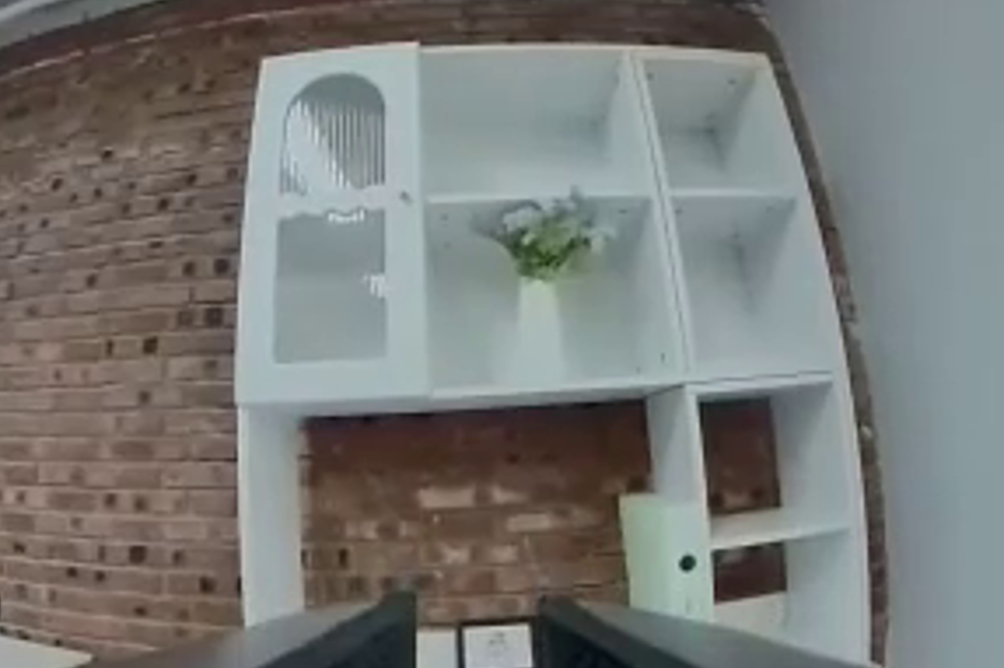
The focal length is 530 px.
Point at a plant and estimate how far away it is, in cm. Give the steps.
Pixel: (550, 232)
Endpoints: (512, 259), (591, 207)
Size in pixels = sqrt((591 - 512)^2 + (259 - 207)^2) = 95 px
Actual size ≈ 15.8 cm
Depth = focal length * actual size / size in pixels = 530 * 15.8 / 95 = 88.1 cm
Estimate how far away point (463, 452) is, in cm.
110.8
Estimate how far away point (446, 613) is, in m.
1.044
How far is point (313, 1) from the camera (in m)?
1.384
